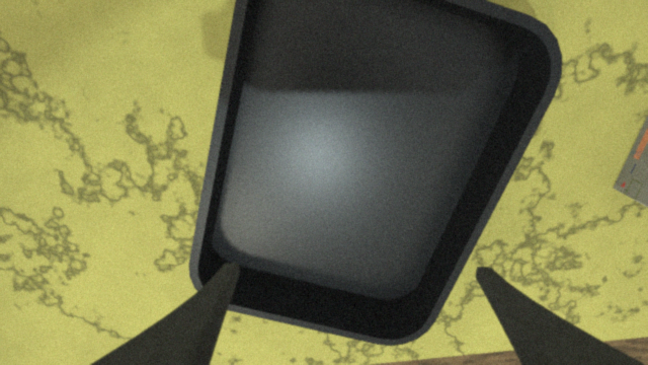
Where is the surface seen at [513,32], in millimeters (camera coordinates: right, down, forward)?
(91, -71, 173)

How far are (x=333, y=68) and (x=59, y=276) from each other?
0.228m

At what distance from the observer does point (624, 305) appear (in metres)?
0.252

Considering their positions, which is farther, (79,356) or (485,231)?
(79,356)

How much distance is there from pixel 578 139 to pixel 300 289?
191 mm

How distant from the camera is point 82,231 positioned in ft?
0.760

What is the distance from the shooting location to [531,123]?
0.560 feet

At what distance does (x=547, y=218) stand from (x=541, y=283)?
50 millimetres

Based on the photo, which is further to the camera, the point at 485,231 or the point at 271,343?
the point at 271,343

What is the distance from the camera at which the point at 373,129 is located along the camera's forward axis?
0.202m

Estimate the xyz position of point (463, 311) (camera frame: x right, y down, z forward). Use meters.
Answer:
(0.098, 0.091, 0.255)

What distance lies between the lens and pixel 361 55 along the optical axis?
0.614 feet

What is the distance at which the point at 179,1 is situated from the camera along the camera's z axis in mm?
181

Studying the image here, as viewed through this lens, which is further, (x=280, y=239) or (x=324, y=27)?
(x=280, y=239)

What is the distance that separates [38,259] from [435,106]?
26.9 cm

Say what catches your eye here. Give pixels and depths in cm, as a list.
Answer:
- tray [365,155]: 20.8 cm

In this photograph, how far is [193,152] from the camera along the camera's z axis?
8.30 inches

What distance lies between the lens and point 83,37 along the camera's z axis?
0.614ft
